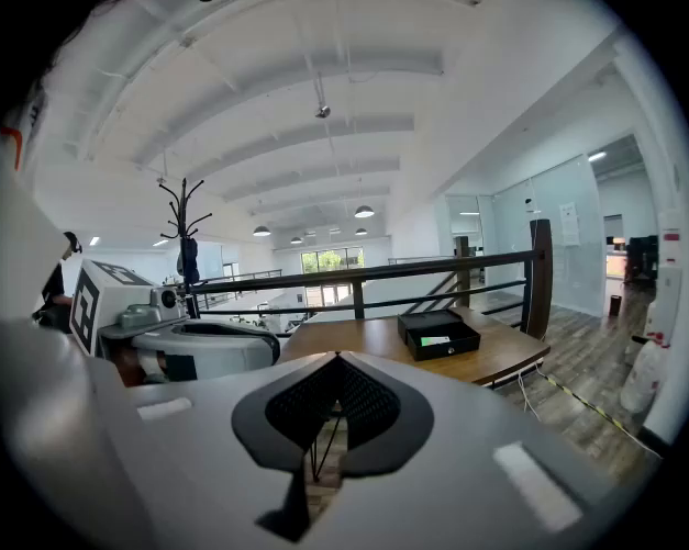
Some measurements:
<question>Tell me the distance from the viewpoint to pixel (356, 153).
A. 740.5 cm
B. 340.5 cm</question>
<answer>B</answer>
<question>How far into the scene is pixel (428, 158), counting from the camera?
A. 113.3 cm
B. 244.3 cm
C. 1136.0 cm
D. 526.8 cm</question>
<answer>B</answer>
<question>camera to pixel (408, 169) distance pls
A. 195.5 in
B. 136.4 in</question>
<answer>B</answer>
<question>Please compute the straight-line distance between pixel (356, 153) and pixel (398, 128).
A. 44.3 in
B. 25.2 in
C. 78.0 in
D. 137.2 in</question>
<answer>A</answer>
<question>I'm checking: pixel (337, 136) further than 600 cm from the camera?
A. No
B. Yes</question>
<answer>A</answer>
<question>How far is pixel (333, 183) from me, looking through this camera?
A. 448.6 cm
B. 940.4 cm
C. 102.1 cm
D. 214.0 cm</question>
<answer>A</answer>
